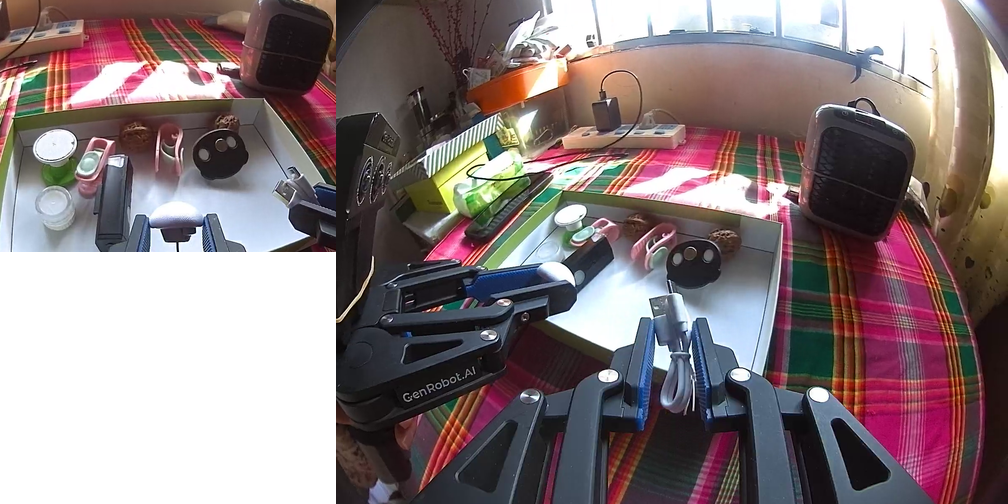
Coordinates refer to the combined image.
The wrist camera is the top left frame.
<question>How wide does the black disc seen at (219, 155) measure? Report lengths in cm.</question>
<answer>5 cm</answer>
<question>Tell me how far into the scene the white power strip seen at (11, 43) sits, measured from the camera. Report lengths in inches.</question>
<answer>12 in</answer>
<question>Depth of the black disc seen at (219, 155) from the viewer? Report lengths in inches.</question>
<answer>8 in</answer>
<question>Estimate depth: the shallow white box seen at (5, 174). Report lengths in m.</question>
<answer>0.16 m</answer>
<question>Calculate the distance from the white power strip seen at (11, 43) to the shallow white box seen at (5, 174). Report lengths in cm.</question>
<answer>27 cm</answer>
